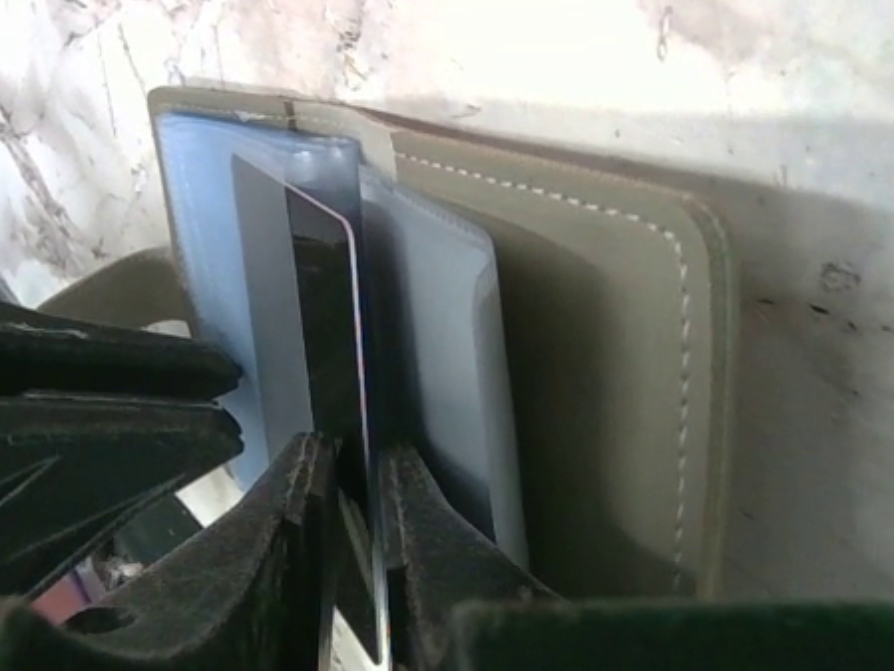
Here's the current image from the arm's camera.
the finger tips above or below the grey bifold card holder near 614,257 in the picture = below
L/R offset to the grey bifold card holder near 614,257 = right: 0.03 m
